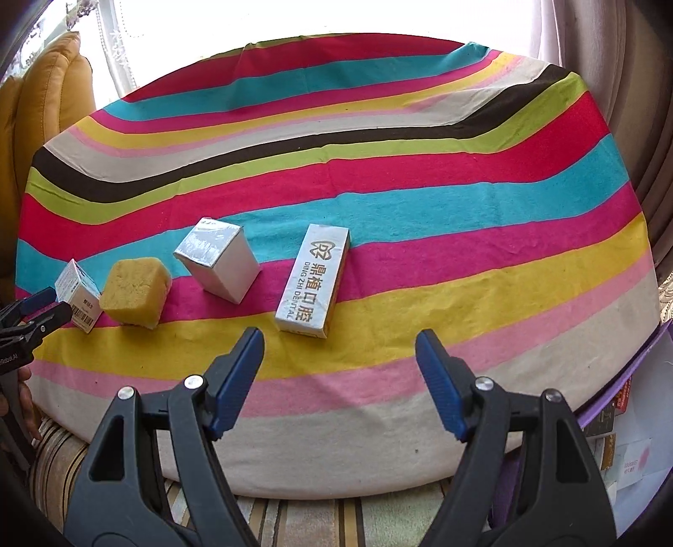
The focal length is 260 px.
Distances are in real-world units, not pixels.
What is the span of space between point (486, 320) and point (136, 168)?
0.517m

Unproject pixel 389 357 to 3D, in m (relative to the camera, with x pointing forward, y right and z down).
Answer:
(0.140, 0.028, 0.056)

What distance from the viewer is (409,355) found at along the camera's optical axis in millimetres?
140

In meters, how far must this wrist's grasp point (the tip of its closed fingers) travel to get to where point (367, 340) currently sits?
0.026

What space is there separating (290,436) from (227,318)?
0.290ft

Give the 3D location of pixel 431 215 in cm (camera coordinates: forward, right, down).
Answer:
(21.0, 7.7, -3.9)

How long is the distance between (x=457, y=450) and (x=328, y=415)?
0.075 metres

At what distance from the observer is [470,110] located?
0.315m

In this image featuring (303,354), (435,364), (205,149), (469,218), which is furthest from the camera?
(205,149)

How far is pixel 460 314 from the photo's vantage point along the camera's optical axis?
0.501ft

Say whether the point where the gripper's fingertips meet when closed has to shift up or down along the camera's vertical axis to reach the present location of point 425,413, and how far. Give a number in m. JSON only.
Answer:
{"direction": "down", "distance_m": 0.047}

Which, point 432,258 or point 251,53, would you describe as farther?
point 251,53

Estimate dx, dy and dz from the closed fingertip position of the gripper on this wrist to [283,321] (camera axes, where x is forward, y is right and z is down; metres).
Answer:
(0.014, -0.034, -0.002)

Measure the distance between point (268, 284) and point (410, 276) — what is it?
99mm

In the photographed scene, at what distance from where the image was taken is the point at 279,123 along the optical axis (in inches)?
14.42

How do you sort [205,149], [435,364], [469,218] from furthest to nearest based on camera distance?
1. [205,149]
2. [469,218]
3. [435,364]

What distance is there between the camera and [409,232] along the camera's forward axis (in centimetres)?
19.9

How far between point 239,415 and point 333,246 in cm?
12.4

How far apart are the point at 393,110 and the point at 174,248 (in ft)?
1.249

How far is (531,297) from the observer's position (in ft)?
0.504

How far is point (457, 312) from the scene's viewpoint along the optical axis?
0.505 feet

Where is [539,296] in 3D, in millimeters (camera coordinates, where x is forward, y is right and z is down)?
(153, 151, 27)

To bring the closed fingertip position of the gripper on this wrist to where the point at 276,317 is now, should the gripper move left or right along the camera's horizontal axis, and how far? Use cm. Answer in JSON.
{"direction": "left", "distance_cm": 3.8}

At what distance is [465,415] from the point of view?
6.1cm

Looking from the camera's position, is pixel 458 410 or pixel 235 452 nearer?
pixel 458 410

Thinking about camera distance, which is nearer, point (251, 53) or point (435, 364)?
point (435, 364)

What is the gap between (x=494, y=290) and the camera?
161mm
